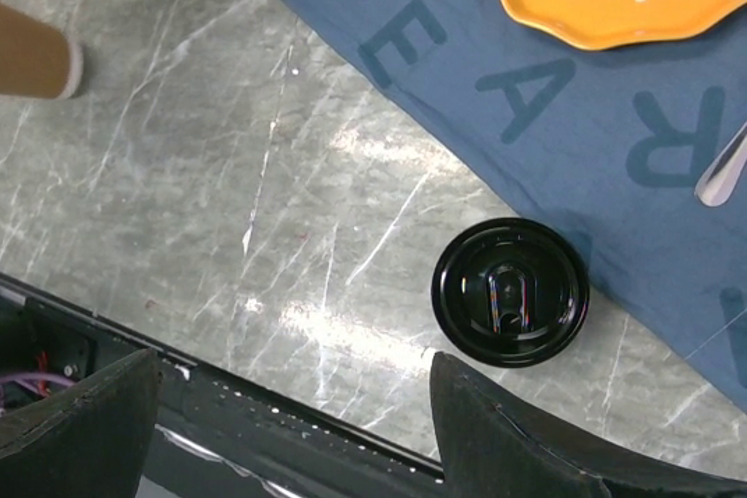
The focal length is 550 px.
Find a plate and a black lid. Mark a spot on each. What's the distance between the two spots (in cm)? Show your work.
Plate: at (594, 7), depth ≈ 32.8 cm
Black lid: at (510, 286), depth ≈ 34.0 cm
Gap in the image plane ≈ 17.5 cm
Depth gap = 34.0 - 32.8 = 1.2 cm
Straight-line distance = sqrt(gap in the image plane^2 + depth gap^2) = sqrt(17.5^2 + 1.2^2) = 17.5 cm
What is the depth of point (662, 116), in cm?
32.1
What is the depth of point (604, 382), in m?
0.345
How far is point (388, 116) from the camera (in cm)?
40.2
